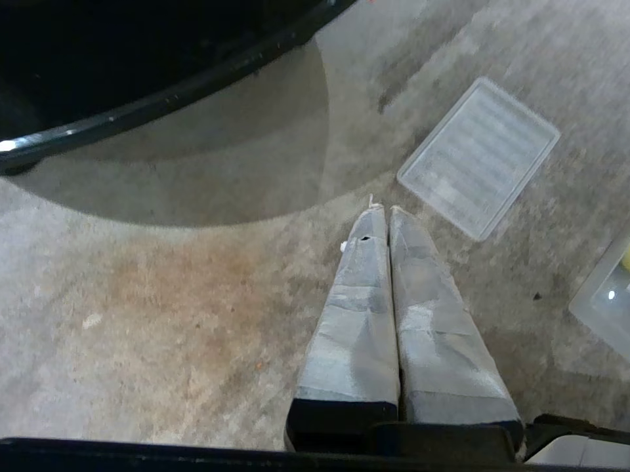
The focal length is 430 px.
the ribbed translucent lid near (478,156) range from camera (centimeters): 73
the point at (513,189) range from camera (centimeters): 71
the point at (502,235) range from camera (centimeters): 69
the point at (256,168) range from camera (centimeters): 72
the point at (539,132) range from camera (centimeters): 75
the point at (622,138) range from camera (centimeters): 75
